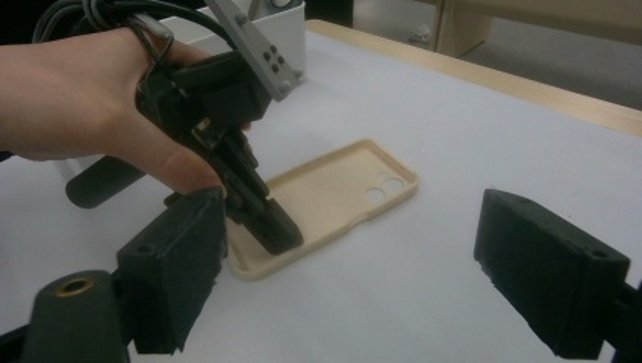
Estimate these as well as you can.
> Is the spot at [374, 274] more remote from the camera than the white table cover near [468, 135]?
No.
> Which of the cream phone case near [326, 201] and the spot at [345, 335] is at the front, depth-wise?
spot at [345, 335]
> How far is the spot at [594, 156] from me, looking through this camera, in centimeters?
30.0
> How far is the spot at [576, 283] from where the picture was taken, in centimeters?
6.6
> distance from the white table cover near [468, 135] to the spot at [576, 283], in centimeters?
29.7
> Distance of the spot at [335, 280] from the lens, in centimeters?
23.0
